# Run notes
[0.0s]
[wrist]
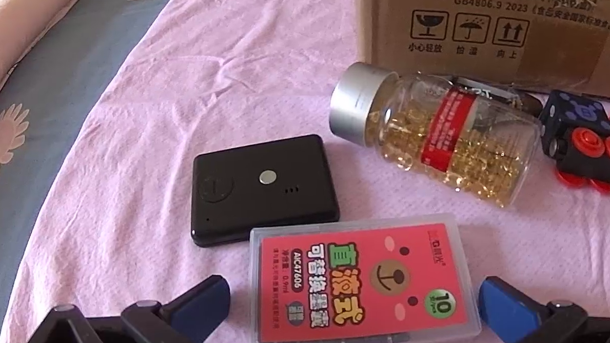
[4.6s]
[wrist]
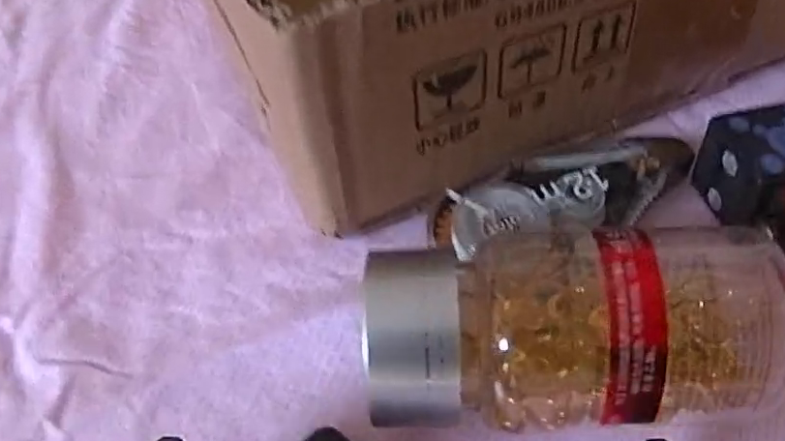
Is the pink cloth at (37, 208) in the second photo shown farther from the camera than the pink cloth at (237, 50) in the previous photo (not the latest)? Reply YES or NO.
NO
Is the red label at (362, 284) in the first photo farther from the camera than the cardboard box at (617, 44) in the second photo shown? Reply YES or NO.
NO
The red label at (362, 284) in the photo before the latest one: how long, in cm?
Approximately 7.8 centimeters
